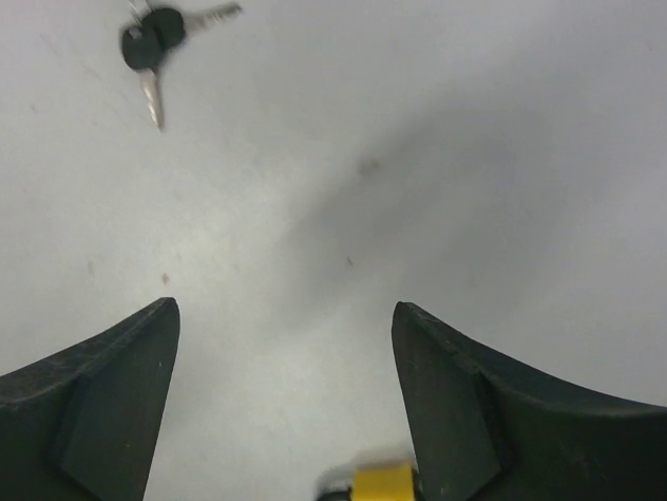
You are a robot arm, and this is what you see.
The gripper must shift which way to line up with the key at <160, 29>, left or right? Left.
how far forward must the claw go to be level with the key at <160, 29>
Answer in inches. ~6.4 in.
